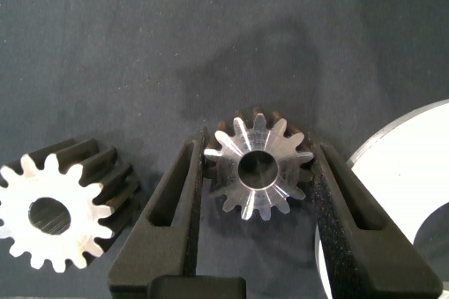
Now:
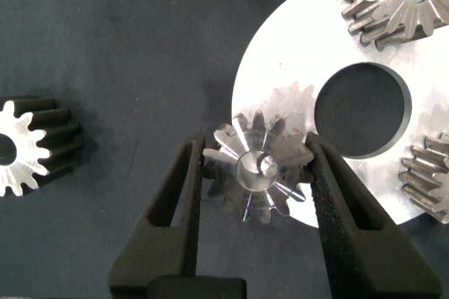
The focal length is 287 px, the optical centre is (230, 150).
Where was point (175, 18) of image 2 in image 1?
[290, 93]
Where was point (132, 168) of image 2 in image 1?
hidden
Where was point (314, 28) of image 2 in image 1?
[447, 147]
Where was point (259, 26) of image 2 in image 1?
[383, 125]
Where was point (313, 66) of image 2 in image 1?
[431, 186]
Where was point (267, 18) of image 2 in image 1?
[399, 124]
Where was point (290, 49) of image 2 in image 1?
[413, 162]
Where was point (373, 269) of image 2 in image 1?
on the gripper
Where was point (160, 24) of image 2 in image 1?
[271, 96]
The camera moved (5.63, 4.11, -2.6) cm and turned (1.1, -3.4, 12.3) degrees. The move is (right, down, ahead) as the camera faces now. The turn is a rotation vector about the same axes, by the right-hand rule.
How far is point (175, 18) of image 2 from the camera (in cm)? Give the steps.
Same point in image 1: (290, 93)
Lens distortion: small
With the camera's turn undone = (290, 93) rotated by (-1.1, 3.4, -12.3) degrees = (294, 85)
Disparity in x = 294 - 175 = 119 px
Pixels from centre = 294 - 230 = 64 px
Depth = (focal length × move right - pixels from centre × move ahead) / disparity = (287 × 5.63 - 64 × (-2.6)) / 119 = (1615.81 - (-166.4)) / 119 = 1782.21 / 119 = 15.0 cm
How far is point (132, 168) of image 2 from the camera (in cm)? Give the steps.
Same point in image 1: hidden, so can't triangulate
Depth by eye ≈ 16.8 cm
